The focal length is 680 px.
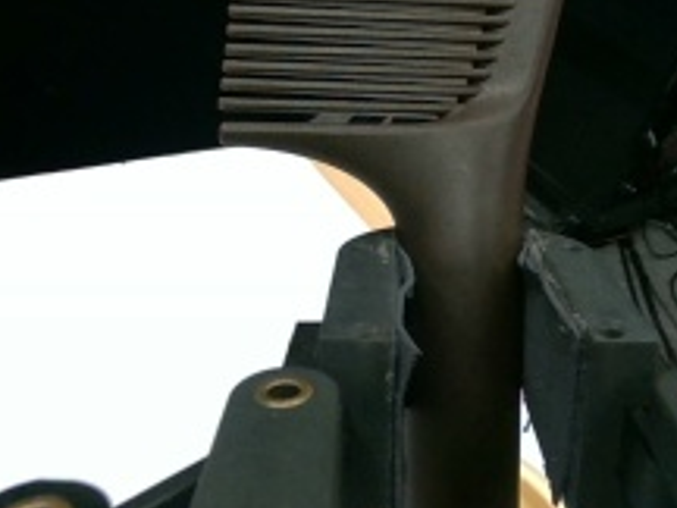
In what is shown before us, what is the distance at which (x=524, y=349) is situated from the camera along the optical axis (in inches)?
3.72

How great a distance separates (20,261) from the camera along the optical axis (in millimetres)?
368

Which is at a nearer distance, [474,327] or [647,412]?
[647,412]

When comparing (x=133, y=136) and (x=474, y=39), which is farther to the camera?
(x=133, y=136)

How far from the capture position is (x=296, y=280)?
1.282 feet

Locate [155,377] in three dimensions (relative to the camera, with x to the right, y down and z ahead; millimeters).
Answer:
(-84, 57, 324)

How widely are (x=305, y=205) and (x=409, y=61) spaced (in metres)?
0.35

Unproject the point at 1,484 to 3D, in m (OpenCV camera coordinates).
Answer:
(-0.129, 0.089, 0.276)

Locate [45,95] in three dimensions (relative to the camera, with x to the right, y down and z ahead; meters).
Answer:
(-0.196, -0.107, 0.477)

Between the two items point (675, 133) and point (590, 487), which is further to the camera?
point (675, 133)

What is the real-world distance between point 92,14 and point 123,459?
0.31m

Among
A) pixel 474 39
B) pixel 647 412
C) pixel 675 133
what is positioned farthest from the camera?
pixel 675 133

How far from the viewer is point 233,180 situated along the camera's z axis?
17.88 inches

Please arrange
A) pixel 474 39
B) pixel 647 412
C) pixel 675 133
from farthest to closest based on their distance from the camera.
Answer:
1. pixel 675 133
2. pixel 474 39
3. pixel 647 412

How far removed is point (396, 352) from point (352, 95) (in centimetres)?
3.9

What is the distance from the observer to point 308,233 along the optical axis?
42.6 centimetres

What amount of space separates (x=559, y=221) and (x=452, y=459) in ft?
5.15

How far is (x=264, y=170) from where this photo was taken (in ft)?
1.54

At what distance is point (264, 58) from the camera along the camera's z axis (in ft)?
0.32

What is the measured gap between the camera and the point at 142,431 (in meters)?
0.30

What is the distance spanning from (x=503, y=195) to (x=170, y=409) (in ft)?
0.82

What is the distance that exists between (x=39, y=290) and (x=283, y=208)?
0.15 metres

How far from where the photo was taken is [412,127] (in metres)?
0.09
